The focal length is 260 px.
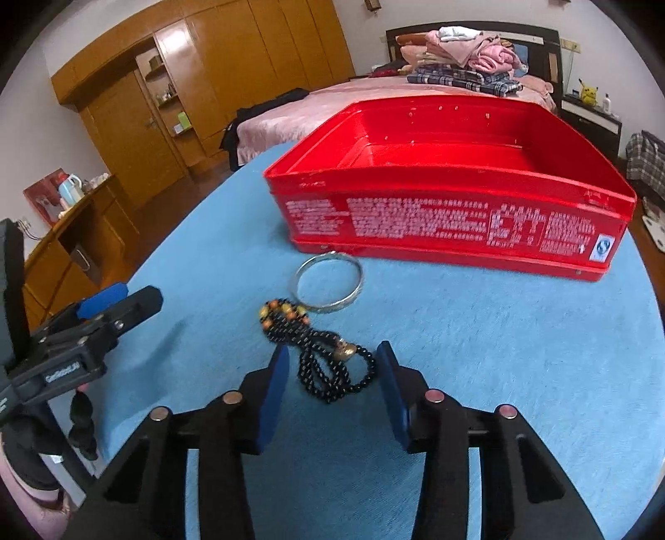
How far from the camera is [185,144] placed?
241.1 centimetres

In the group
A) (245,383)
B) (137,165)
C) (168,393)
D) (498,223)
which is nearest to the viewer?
(245,383)

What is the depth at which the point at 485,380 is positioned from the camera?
0.100 metres

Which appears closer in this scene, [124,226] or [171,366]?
[171,366]

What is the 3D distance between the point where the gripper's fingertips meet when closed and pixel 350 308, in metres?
0.033

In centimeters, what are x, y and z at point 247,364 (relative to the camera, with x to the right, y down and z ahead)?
(-5.1, 4.9, 14.3)

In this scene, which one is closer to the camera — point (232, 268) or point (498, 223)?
point (498, 223)

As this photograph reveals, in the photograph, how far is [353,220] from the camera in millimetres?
152

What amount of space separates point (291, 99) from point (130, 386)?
1.907 m

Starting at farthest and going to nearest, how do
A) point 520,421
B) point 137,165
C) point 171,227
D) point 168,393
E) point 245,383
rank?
point 137,165 → point 171,227 → point 168,393 → point 245,383 → point 520,421

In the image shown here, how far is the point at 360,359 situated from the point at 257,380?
0.192 feet

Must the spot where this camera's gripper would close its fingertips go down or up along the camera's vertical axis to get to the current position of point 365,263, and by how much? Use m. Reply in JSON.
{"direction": "up", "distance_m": 0.050}

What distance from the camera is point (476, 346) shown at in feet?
0.369

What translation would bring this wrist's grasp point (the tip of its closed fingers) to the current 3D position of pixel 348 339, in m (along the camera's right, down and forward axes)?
(0.008, -0.006, 0.008)

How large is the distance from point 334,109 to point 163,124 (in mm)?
2881

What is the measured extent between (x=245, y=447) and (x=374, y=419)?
0.065 meters

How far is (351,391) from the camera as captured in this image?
116 mm

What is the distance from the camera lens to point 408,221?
0.138 m

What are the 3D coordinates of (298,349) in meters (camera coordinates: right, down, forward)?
(-0.019, 0.037, 0.139)

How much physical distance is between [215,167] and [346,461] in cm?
325.0

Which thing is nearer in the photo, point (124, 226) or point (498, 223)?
point (498, 223)

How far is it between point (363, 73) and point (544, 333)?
383.1 centimetres

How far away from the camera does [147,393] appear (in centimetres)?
14.4

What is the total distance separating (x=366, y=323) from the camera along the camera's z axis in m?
0.141

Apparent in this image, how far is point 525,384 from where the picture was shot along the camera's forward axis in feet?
0.297

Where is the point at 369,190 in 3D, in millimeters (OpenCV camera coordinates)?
(20, -50, 131)

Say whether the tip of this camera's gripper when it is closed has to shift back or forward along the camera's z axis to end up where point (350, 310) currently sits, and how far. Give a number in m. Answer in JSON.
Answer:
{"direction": "forward", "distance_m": 0.021}
